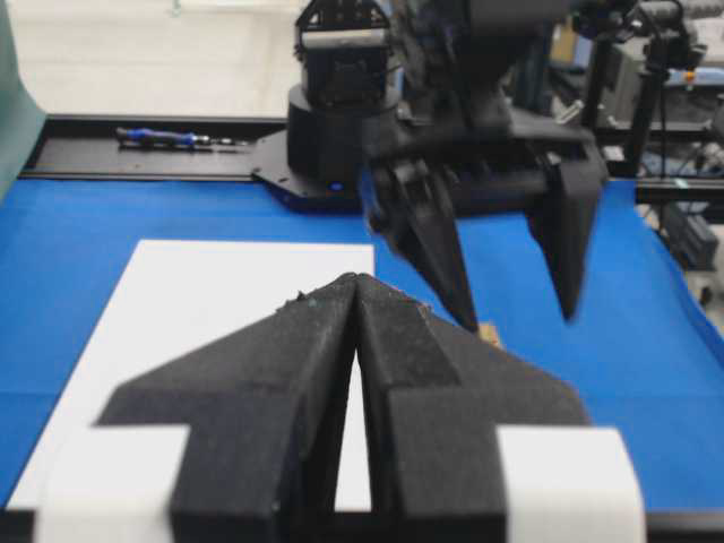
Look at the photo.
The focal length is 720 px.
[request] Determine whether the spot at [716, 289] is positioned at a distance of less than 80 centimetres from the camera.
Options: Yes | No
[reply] No
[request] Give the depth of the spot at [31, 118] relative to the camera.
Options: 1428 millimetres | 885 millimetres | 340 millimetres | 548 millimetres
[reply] 885 millimetres
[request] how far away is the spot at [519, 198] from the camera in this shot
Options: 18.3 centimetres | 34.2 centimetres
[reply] 34.2 centimetres
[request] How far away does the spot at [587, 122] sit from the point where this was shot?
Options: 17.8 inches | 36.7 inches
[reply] 36.7 inches
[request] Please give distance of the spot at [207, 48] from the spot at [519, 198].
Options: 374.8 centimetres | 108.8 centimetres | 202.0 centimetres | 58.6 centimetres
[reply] 374.8 centimetres
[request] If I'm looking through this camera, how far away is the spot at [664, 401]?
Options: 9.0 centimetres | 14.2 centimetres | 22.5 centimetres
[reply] 9.0 centimetres
